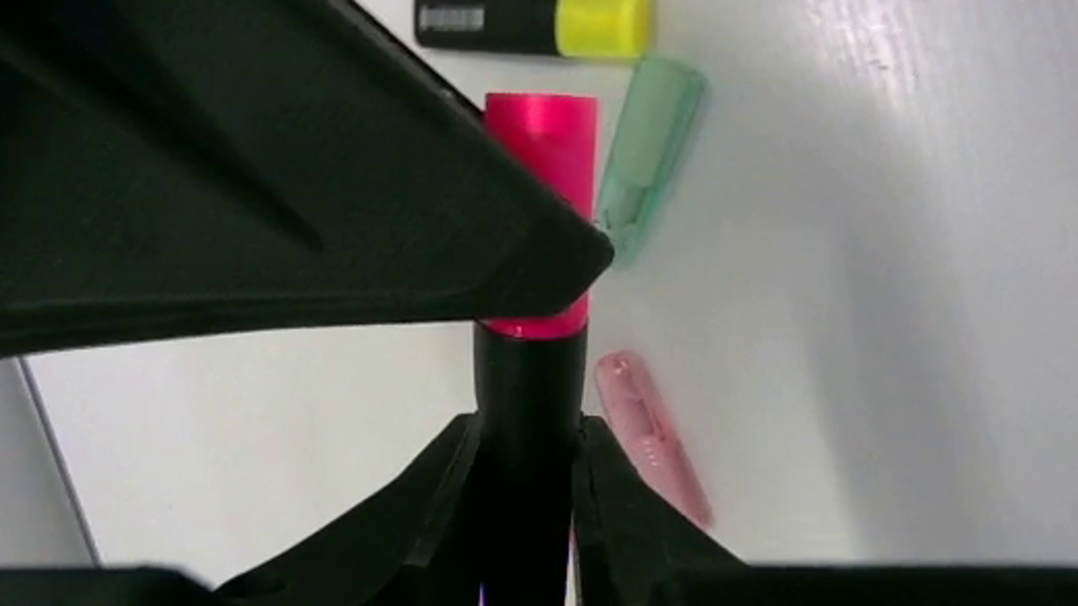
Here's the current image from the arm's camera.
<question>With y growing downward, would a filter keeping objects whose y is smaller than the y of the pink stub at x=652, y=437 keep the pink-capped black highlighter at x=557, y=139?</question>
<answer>Yes</answer>
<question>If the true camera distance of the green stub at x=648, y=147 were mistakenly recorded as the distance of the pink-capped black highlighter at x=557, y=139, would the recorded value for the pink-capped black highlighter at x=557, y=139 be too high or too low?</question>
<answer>Too high</answer>
